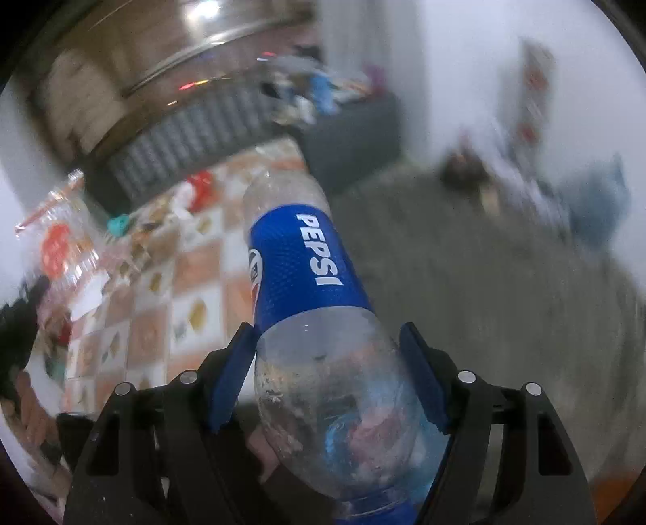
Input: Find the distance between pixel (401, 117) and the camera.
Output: 41.9 inches
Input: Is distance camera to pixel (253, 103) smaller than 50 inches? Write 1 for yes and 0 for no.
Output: 0
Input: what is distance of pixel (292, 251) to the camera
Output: 4.6 inches
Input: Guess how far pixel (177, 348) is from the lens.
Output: 11.2 inches
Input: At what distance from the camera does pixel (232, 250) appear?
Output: 14.8 inches
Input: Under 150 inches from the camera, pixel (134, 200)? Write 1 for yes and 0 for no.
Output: 1
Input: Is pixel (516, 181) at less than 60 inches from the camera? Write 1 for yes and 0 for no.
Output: 1
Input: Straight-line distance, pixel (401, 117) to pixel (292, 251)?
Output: 50.0 inches
